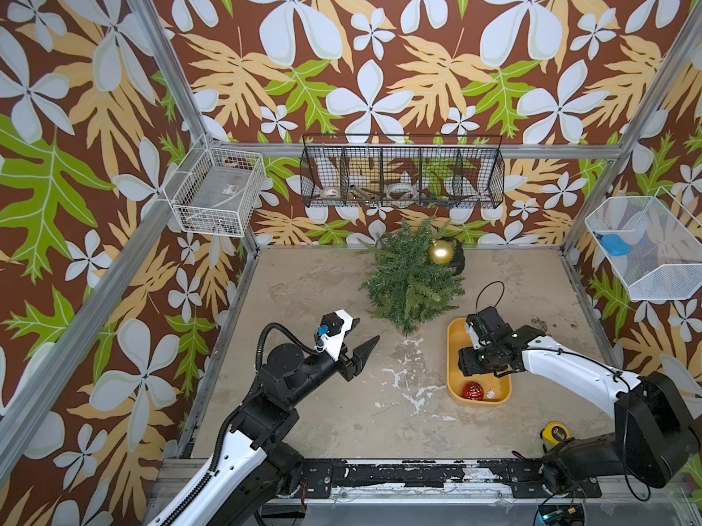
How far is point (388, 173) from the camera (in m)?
0.993
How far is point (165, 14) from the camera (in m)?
0.722
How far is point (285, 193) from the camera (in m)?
1.089
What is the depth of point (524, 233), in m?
1.220
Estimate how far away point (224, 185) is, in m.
0.884
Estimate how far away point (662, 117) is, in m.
0.833
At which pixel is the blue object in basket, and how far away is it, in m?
(613, 243), 0.877 m
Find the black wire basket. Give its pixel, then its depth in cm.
(444, 171), 99.1 cm
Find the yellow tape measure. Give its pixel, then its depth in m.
(551, 432), 0.801 m
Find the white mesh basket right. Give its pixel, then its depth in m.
(671, 258), 0.792 m
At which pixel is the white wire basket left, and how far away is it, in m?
(215, 190), 0.870 m
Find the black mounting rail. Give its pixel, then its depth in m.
(398, 477), 0.764 m
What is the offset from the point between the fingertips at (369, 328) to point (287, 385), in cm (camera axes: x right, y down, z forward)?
-12.0, 6.8, -15.5
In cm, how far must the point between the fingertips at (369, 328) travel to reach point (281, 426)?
24.3
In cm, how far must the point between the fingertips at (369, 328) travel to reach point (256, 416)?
25.9
